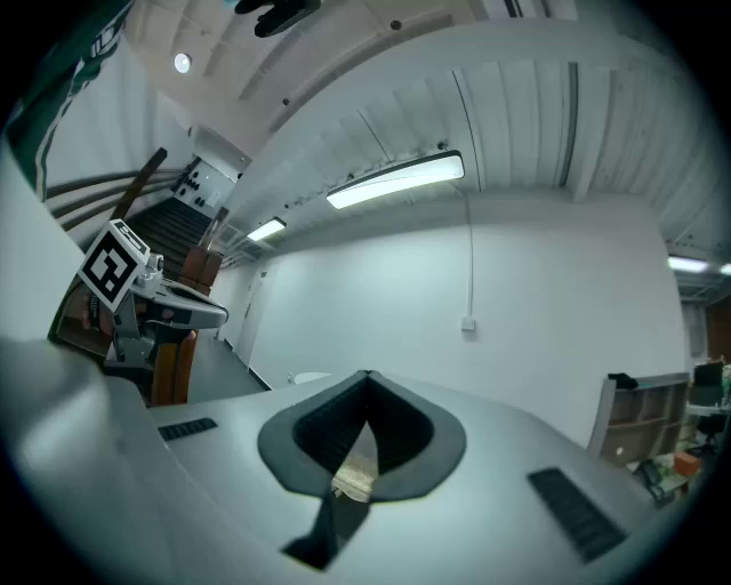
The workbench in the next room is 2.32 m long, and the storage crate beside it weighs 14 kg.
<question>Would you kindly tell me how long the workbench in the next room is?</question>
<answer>2.32 m</answer>
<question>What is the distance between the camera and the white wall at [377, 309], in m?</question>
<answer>1.45 m</answer>
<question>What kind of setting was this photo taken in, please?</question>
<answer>It appears to be an indoor workspace, such as an office or workshop.</answer>
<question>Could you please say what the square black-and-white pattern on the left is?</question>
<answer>A printed square marker, like a fiducial tag.</answer>
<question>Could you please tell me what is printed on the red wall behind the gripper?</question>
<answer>The wall is white, with nothing visibly printed on it.</answer>
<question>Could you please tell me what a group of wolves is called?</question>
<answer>A group of wolves is called a pack.</answer>
